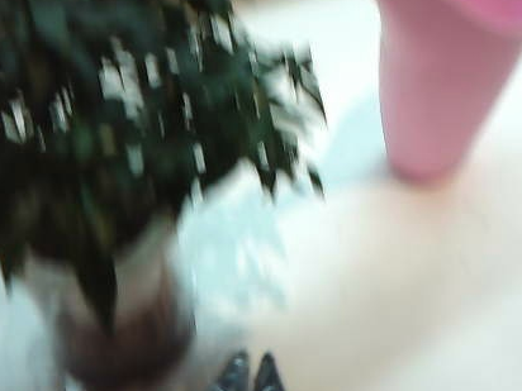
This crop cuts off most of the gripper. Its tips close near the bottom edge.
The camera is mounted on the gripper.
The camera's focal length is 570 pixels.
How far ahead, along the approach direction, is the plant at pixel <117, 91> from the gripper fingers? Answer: About 13.8 centimetres along the axis.
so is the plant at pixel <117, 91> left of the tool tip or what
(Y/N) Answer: Y
